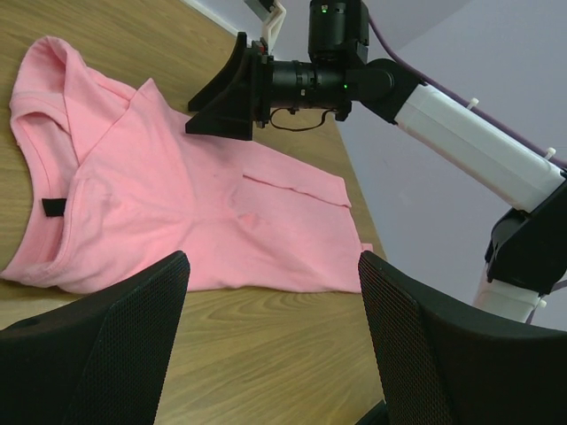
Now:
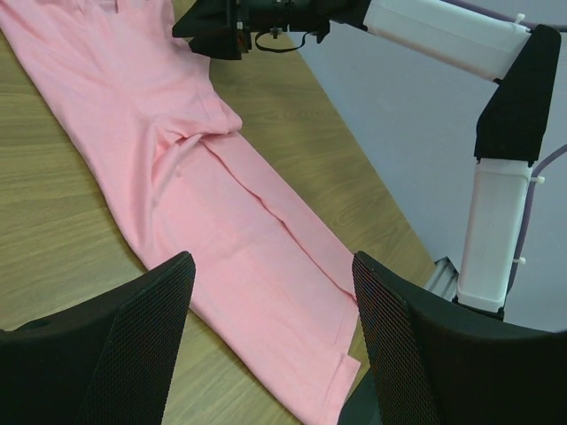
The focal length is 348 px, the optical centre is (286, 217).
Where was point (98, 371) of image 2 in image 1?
on the gripper
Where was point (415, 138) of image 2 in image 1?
[426, 235]
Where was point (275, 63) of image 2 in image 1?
[321, 140]
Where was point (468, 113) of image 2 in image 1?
[477, 225]
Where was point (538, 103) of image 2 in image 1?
moved
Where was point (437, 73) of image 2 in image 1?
[456, 185]
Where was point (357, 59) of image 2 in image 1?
[390, 156]
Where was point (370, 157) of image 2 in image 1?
[383, 241]
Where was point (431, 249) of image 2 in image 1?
hidden
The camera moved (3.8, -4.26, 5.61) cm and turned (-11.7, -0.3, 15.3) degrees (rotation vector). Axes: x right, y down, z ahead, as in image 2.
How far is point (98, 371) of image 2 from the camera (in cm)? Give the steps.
Match in image 1: it moves with the camera, so can't triangulate
Depth ~ 7.6 cm
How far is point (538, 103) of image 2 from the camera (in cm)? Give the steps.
Match in image 1: it moved, so can't triangulate
Depth ~ 34.6 cm
